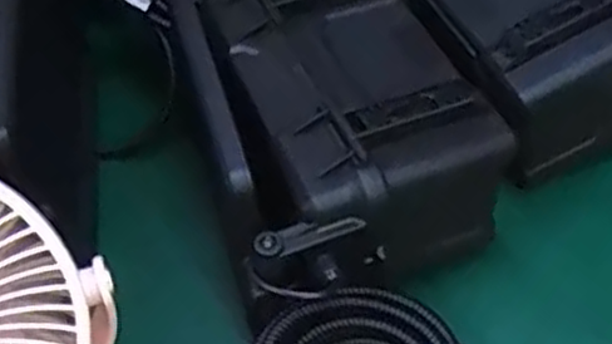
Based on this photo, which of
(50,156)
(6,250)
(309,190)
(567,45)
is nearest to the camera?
(6,250)

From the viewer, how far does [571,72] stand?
0.44 m

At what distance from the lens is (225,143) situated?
0.38 m

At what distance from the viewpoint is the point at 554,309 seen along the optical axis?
44.6 centimetres

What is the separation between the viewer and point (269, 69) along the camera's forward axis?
43.1 cm

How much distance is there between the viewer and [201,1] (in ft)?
1.51

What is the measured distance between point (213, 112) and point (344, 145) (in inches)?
2.38

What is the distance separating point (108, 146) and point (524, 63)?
254 millimetres

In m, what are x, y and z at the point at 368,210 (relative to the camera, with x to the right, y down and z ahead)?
(0.028, 0.017, 0.386)

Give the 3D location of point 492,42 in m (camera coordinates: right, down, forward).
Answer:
(0.100, -0.070, 0.462)

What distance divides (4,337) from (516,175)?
0.28 m

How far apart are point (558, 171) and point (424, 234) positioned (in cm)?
12.3

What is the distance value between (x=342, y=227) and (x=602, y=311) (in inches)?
6.34

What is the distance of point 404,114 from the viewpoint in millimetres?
400

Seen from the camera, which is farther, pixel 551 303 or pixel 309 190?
pixel 551 303

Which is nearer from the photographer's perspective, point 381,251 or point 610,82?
point 381,251

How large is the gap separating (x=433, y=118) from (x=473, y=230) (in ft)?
0.27

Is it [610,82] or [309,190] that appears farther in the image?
[610,82]

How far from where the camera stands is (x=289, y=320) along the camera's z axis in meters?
0.40

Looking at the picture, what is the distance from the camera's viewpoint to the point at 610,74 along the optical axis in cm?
44.8

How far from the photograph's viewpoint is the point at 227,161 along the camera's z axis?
1.217 ft

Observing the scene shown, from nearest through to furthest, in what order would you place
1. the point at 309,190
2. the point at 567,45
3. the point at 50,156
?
the point at 309,190 < the point at 567,45 < the point at 50,156

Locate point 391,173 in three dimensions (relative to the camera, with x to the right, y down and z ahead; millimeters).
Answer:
(39, 1, 387)
